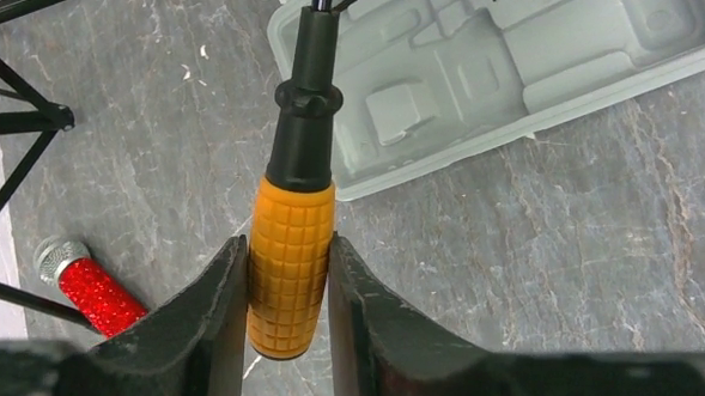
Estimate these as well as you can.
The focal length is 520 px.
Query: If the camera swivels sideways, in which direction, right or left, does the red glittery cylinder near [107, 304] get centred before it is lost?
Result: Left.
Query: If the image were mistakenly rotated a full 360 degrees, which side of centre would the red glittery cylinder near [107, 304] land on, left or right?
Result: Left.
